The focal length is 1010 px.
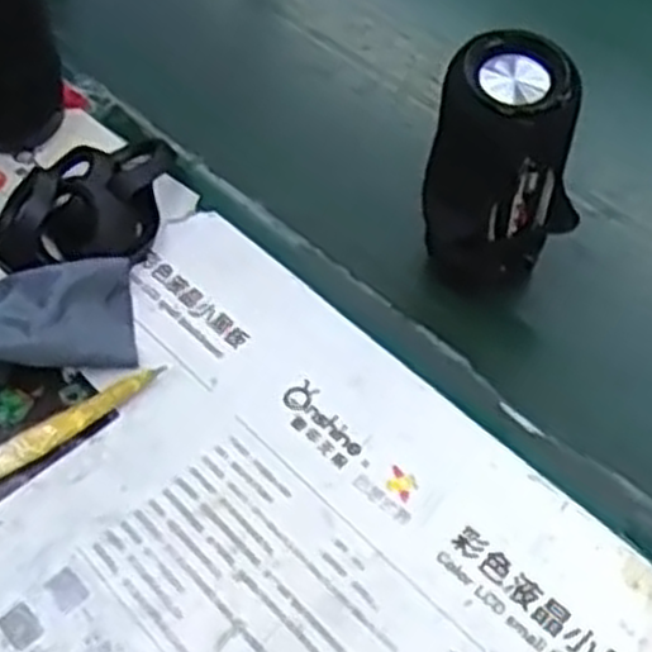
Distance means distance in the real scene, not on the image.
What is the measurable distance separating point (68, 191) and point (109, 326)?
9.3 centimetres

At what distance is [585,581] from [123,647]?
8.15 inches

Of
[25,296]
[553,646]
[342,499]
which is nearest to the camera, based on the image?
[553,646]

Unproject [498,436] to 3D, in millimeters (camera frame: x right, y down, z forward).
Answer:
(85, 54, 508)

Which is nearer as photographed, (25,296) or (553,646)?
(553,646)

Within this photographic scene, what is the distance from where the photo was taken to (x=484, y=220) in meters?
0.515

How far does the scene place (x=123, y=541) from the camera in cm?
47.7

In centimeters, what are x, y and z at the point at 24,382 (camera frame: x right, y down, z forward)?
(-16.1, 3.1, 53.5)

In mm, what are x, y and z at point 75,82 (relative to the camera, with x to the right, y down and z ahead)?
(-180, -174, 708)

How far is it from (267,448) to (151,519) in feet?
0.220

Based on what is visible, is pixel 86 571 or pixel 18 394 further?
pixel 18 394

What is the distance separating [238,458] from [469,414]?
11.8cm

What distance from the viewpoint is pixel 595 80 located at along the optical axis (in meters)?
0.994

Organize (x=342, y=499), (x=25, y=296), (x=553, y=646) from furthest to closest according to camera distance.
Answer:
(x=25, y=296), (x=342, y=499), (x=553, y=646)

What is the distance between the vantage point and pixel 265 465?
0.503m

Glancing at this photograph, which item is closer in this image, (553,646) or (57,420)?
(553,646)

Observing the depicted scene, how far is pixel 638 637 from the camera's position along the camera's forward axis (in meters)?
0.444

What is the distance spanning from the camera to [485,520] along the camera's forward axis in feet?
1.576

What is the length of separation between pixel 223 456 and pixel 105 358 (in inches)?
3.28

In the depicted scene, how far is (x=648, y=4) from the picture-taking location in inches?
36.92

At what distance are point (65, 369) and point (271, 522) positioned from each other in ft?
0.475

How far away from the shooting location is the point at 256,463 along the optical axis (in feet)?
1.653

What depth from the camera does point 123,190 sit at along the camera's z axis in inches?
23.01
